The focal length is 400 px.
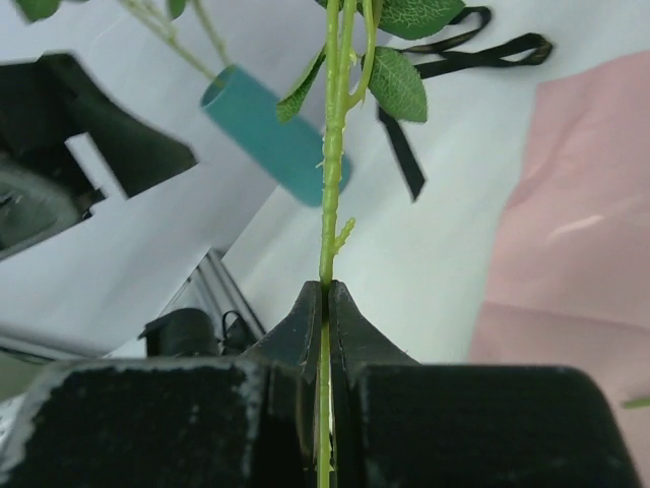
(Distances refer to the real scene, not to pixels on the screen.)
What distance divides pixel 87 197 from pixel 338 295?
22.9cm

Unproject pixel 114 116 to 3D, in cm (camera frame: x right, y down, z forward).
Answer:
(-13.3, -8.1, 24.4)

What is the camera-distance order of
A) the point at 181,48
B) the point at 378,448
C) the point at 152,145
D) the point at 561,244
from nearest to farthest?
the point at 378,448, the point at 152,145, the point at 561,244, the point at 181,48

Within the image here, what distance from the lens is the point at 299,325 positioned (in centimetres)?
9.9

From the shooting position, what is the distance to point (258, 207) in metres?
0.761

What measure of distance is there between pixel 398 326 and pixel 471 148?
8.88 inches

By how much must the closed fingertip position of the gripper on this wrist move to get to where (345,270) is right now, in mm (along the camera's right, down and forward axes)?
(22, 13, 358)

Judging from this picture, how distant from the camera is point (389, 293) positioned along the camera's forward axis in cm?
44.7

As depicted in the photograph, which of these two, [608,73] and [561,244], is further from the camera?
[608,73]

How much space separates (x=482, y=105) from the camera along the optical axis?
488mm

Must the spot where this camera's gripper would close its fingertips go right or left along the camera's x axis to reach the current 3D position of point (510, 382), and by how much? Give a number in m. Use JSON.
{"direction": "right", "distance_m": 0.016}

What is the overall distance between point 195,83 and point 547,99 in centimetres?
49.3

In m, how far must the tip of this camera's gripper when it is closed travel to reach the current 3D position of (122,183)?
0.194

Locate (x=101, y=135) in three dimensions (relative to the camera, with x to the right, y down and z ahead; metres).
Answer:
(-0.148, -0.072, 0.255)

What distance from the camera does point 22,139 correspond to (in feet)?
0.771

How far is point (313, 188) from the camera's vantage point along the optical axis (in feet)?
1.840

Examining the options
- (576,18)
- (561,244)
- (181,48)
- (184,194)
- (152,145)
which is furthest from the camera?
(184,194)

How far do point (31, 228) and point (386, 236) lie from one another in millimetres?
369

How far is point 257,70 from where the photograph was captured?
64.9 centimetres

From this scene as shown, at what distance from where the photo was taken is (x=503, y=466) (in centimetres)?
2.9

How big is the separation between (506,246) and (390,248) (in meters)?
0.138

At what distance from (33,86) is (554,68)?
0.492 meters

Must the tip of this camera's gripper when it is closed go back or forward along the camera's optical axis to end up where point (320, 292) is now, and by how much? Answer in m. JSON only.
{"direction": "back", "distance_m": 0.020}

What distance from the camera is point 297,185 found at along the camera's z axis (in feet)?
1.831

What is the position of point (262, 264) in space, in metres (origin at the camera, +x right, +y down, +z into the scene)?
(-0.106, 0.028, 0.631)

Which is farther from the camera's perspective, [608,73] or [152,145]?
[608,73]
